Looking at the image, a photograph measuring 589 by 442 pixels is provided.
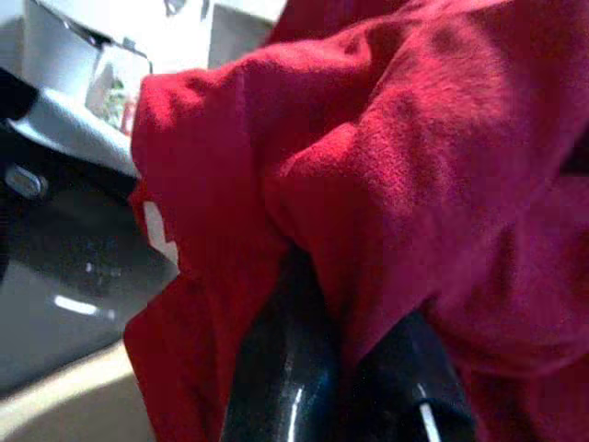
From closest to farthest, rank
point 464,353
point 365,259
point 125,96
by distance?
point 365,259 → point 464,353 → point 125,96

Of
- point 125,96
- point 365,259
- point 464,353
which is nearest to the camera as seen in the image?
point 365,259

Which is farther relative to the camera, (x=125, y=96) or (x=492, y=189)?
(x=125, y=96)

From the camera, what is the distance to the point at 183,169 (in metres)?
0.091

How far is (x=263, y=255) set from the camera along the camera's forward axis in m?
0.089

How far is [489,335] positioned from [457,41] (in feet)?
0.197

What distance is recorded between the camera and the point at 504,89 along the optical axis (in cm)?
6.1

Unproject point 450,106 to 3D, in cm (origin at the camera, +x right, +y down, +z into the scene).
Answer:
(2.5, -1.9, 6.0)

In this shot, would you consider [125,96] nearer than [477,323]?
No

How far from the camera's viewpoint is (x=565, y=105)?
0.060 metres

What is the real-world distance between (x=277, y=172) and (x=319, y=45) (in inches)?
1.69

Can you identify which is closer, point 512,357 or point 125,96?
point 512,357

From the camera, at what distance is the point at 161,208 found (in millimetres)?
96

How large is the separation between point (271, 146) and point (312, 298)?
4.2 cm

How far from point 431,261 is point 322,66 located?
5.3 cm

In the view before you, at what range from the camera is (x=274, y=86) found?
0.278 feet

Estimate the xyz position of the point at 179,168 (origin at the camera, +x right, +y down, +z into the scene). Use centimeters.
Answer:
(-2.9, -1.4, 9.1)

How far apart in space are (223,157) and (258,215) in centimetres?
1.6

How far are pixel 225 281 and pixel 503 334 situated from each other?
66 mm

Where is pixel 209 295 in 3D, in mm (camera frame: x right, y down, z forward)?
(-23, 18, 99)

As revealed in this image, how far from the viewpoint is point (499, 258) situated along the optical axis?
7.4cm

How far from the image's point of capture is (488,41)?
0.212 ft

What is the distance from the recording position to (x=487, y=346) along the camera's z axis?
8.3 cm
